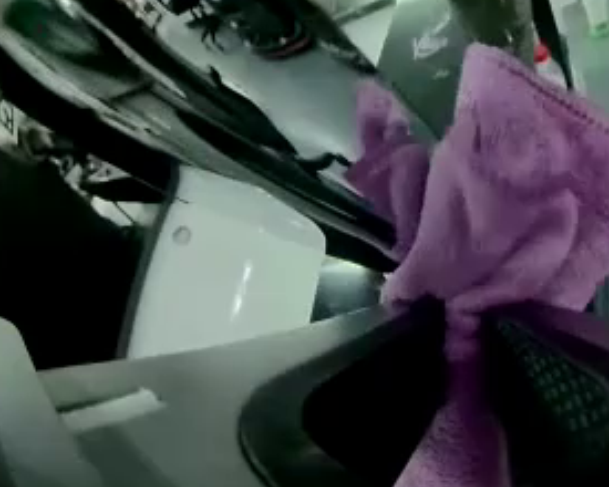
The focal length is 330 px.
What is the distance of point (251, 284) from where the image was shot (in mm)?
261

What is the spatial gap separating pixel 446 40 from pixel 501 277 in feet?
0.532

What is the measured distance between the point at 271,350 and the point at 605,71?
2.786 ft

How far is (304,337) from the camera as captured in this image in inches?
3.75

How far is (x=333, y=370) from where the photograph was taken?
79 mm

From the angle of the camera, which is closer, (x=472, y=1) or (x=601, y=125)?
(x=601, y=125)

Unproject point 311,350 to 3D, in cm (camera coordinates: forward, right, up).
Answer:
(8.8, 0.1, -2.6)

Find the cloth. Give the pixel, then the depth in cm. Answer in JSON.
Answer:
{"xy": [506, 180], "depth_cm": 9.1}

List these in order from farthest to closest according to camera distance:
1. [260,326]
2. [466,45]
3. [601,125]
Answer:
[260,326]
[466,45]
[601,125]

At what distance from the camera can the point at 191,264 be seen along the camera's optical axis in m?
0.335

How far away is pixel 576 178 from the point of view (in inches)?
3.18

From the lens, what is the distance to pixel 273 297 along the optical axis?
239 mm

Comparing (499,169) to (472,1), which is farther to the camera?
(472,1)

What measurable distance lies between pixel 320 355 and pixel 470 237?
0.056m

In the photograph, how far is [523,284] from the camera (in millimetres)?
92

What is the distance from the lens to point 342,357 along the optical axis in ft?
0.274

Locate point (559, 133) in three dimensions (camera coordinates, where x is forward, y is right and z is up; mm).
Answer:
(78, 76, 31)
